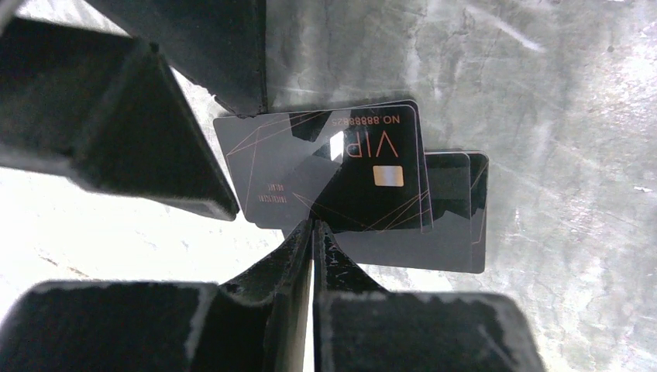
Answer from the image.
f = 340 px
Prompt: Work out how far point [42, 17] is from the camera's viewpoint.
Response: 15.3 centimetres

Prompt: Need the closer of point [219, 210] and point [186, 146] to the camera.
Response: point [186, 146]

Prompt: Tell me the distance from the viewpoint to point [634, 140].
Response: 9.6 centimetres

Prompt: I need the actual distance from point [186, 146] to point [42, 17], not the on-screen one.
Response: 15.1 centimetres

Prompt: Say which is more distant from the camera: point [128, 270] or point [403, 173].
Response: point [128, 270]

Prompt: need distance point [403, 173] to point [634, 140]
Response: 6.8 centimetres

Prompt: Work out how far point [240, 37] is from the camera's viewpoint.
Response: 9.8 centimetres

